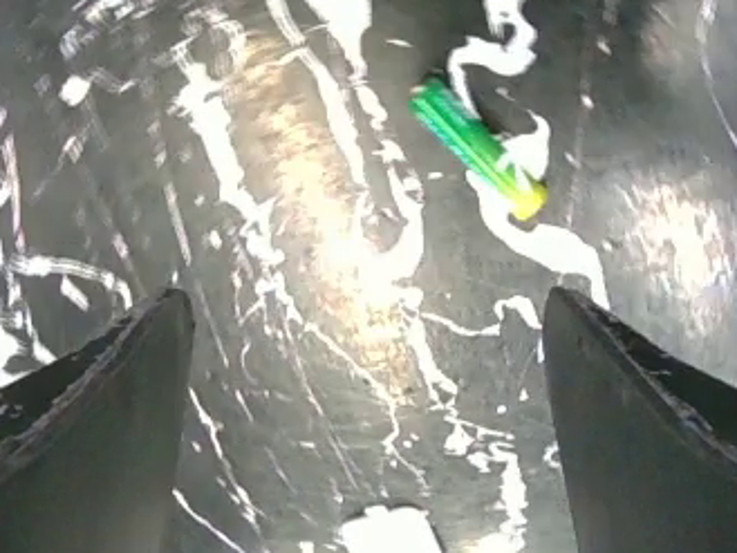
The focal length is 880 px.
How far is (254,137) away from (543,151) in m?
0.078

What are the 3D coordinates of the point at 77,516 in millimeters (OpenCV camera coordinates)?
(-31, 25, 95)

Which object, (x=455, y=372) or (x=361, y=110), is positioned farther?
(x=455, y=372)

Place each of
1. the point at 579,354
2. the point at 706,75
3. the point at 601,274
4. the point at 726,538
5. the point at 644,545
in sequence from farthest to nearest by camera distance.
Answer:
the point at 601,274
the point at 706,75
the point at 579,354
the point at 644,545
the point at 726,538

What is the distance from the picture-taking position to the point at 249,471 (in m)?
0.289

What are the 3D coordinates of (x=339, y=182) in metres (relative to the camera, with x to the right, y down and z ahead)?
(-0.008, -0.026, 0.239)

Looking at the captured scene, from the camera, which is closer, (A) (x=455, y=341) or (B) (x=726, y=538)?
(B) (x=726, y=538)

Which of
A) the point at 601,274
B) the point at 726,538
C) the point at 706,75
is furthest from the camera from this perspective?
the point at 601,274

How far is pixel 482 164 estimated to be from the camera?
22.2 centimetres

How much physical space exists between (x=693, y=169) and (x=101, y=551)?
17.3 centimetres

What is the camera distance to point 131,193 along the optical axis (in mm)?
252

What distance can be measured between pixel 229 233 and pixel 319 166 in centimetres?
3.5

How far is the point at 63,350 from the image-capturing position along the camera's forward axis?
281 mm

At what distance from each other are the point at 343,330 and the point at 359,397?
0.023 meters

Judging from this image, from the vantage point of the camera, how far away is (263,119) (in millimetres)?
235

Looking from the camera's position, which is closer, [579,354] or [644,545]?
[644,545]

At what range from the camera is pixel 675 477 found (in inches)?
3.44

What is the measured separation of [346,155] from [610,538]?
5.70 inches

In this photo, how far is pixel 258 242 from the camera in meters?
0.252

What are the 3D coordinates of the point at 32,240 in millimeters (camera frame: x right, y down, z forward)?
(-101, -11, 265)

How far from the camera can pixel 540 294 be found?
0.798ft

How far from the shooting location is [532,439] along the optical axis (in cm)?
26.4

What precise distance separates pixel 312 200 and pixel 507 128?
0.057m
